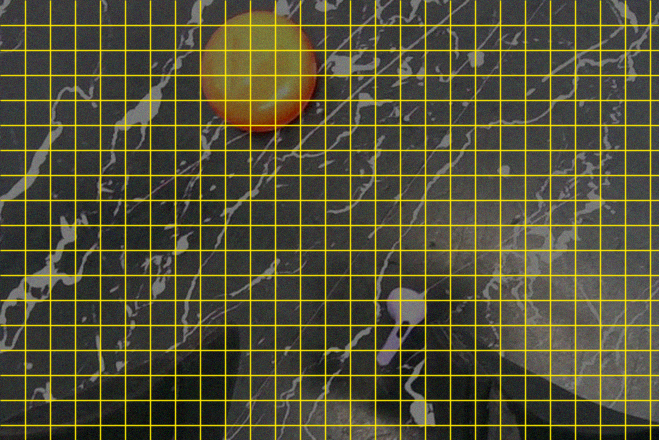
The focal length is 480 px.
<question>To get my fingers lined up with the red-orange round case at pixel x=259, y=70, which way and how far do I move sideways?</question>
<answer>3.0 cm to the left</answer>
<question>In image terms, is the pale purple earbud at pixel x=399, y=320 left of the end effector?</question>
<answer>No</answer>
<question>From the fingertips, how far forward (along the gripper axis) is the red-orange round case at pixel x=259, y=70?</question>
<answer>10.4 cm</answer>
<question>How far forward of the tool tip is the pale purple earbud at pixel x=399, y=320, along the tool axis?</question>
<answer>2.8 cm</answer>
